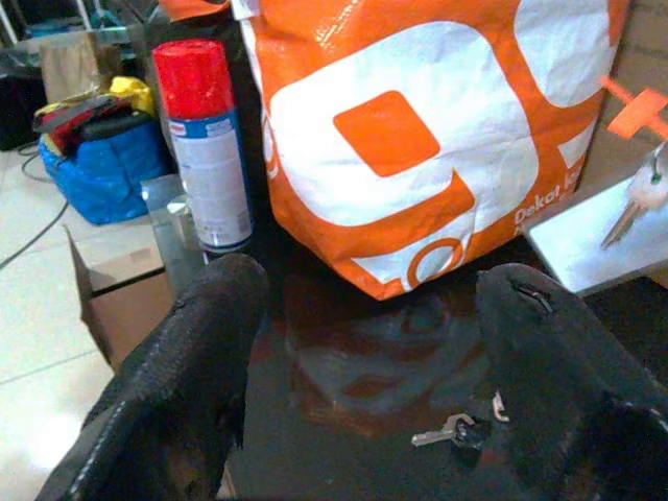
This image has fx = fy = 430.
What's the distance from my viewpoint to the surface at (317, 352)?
Roughly 354 mm.
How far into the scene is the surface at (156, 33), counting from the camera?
Roughly 426 mm.
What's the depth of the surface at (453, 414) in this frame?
Roughly 305 mm.
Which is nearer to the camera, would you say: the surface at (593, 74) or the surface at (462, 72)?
The surface at (462, 72).
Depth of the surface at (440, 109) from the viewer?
Roughly 296 mm.
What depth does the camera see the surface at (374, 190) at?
Roughly 319 mm.
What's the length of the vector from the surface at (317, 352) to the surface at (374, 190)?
Roughly 142 mm.
